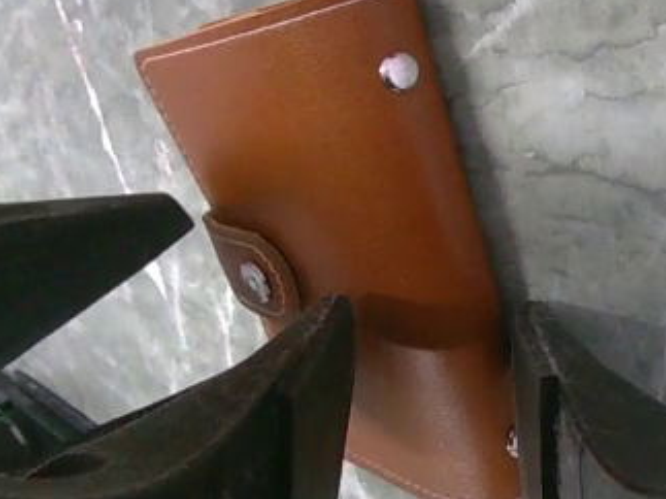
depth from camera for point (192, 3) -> 0.194 m
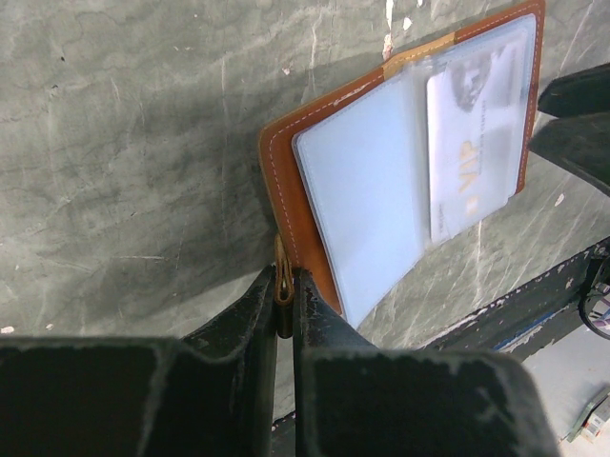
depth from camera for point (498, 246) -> 0.253 m
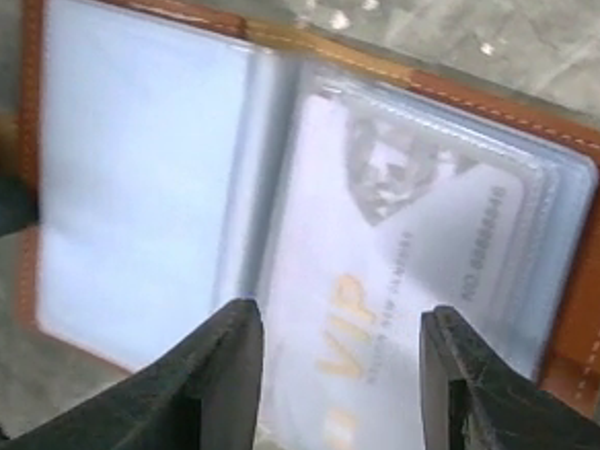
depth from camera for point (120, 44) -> 0.188 m
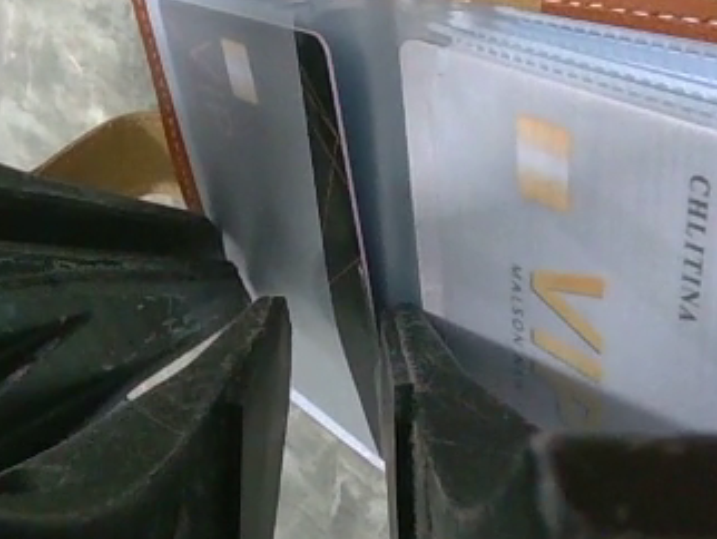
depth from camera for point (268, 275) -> 0.171 m
